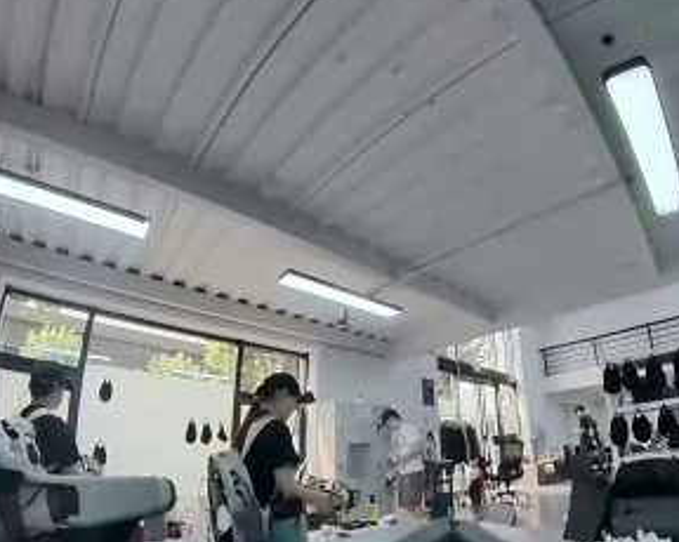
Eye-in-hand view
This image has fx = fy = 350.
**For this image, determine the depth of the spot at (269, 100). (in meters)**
1.935 meters

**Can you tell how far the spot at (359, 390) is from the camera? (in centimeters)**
487.4 centimeters

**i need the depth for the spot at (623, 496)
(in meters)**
1.090 meters

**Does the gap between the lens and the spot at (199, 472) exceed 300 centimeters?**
Yes

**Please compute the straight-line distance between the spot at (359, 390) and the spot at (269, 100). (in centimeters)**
393.8 centimeters

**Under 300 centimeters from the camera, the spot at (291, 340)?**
No

